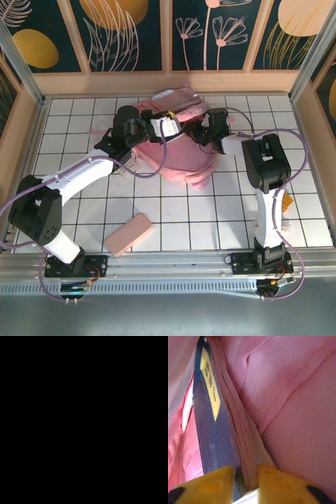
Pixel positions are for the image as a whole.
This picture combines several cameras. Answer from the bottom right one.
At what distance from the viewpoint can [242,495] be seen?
0.085 m

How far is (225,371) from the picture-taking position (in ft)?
0.426

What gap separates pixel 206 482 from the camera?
2.66 inches

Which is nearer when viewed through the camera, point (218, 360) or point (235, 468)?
point (235, 468)

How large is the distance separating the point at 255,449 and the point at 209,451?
0.225 feet

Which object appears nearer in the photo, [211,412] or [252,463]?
[252,463]

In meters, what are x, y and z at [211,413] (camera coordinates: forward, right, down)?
(0.137, -0.041, -0.007)

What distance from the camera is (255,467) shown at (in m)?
0.087

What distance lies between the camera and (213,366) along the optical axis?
129 millimetres

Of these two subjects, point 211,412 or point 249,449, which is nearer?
point 249,449

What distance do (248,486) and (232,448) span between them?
0.028 m

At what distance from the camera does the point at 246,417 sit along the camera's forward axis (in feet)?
0.366

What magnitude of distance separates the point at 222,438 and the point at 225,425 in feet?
0.042

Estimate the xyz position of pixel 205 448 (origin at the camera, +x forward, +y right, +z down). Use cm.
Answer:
(15.6, -5.5, 3.3)

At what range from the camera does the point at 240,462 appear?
0.087 metres

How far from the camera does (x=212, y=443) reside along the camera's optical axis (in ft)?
0.449

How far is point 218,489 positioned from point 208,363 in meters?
0.124

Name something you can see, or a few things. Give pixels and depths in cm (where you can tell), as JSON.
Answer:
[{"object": "dark-blue book", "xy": [213, 434], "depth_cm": 13.4}, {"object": "backpack", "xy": [304, 423]}]
